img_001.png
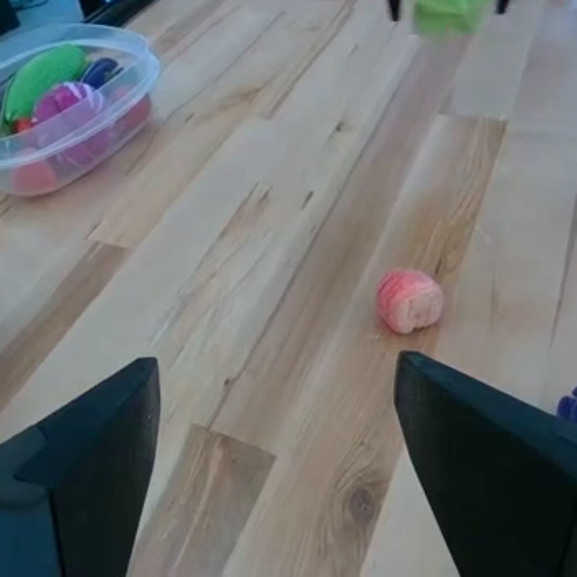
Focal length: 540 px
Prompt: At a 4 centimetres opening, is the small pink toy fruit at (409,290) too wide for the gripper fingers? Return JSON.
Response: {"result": false}

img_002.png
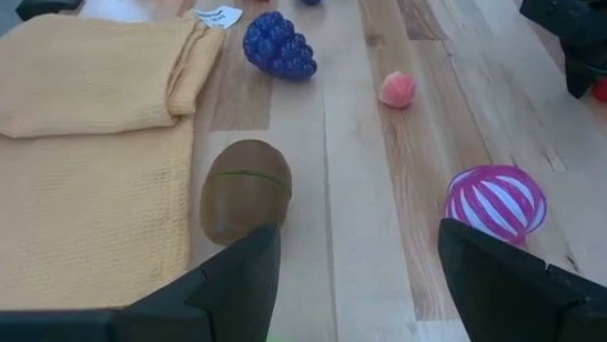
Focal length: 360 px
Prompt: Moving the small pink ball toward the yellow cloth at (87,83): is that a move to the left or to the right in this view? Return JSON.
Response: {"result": "left"}

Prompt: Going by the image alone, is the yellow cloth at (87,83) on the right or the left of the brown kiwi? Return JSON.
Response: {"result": "left"}

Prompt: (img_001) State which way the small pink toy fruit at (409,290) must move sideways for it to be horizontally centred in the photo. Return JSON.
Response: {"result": "left"}

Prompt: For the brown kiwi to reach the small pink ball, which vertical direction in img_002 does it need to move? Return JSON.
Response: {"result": "up"}

